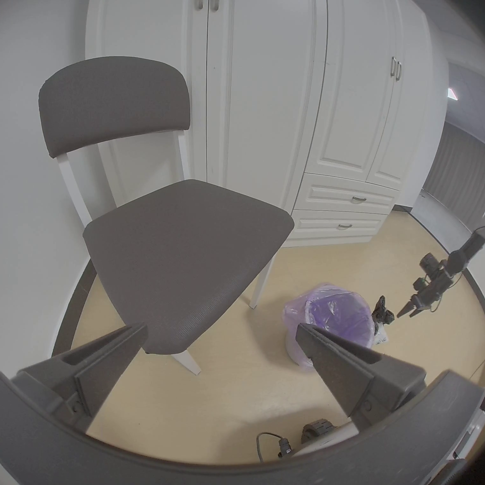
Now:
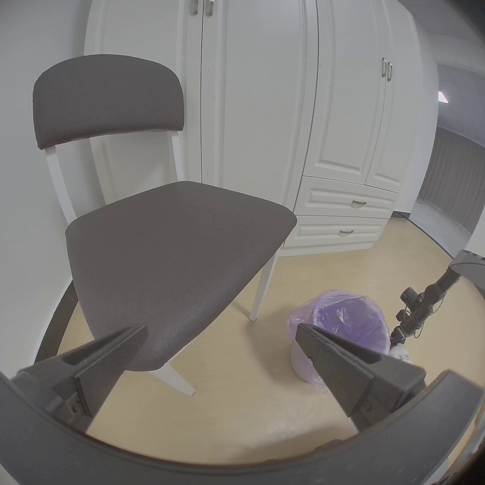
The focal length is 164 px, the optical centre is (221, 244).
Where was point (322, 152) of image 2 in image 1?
[325, 150]
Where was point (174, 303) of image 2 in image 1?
[193, 303]
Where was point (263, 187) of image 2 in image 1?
[266, 183]
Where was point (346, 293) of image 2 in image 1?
[337, 288]
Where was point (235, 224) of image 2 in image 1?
[239, 230]
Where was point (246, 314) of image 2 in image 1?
[247, 301]
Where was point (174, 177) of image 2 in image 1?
[181, 175]
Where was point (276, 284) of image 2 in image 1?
[275, 274]
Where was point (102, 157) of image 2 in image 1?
[109, 154]
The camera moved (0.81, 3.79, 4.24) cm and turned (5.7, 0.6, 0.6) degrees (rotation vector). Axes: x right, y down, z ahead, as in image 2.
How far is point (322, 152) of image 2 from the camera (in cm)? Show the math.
In image 1: (325, 150)
Lens distortion: too large to triangulate
Estimated depth ≈ 54.5 cm
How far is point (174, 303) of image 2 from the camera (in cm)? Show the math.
In image 1: (193, 303)
Lens distortion: small
With the camera's turn undone = (193, 303) rotated by (-5.7, -0.6, -0.6) degrees = (191, 323)
Disparity in y = 323 - 303 = 20 px
Pixels from centre = 323 - 244 = 79 px
Depth = (focal length · move down - pixels from centre · move ahead) / disparity = (164 · 3.79 - 79 · 4.24) / 20 = (621.56 - 334.96) / 20 = 286.6 / 20 = 14.3 cm
